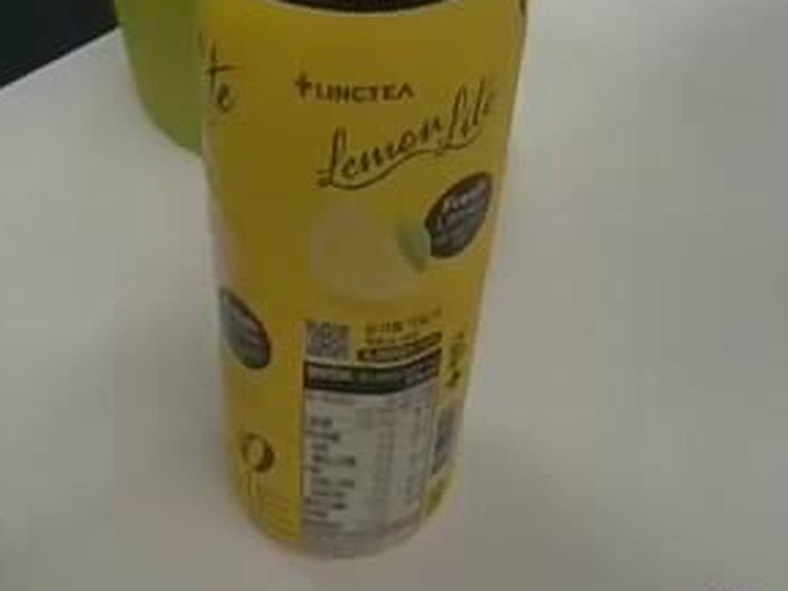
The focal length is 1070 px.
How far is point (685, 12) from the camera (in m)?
0.495
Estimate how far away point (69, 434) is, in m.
0.316
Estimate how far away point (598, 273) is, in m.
0.369
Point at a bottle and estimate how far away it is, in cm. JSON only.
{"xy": [361, 44], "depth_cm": 17.7}
